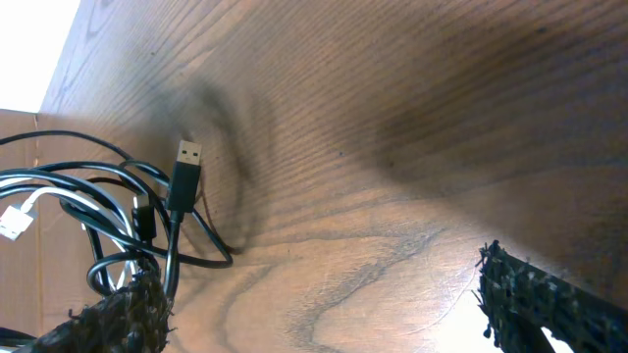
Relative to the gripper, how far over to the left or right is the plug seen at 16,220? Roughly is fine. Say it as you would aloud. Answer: Left: one hundred sixty-nine millimetres.
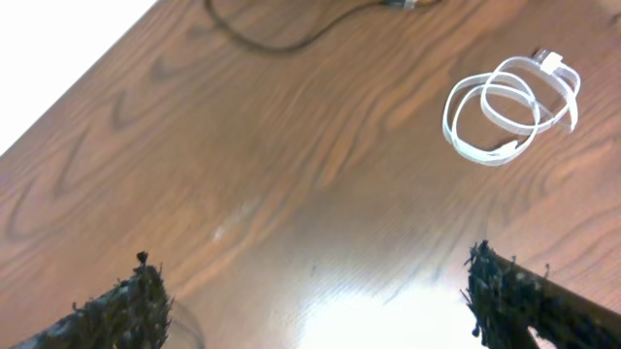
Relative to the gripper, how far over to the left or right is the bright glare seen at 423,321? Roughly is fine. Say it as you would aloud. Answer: Right: one hundred forty-five millimetres.
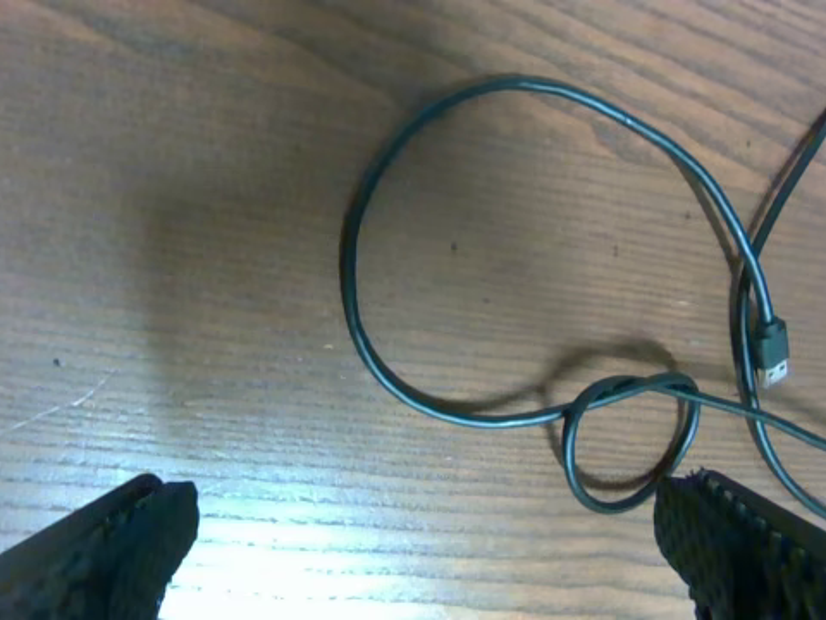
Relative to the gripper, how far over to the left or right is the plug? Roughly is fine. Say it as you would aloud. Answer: Right: one hundred forty-one millimetres.
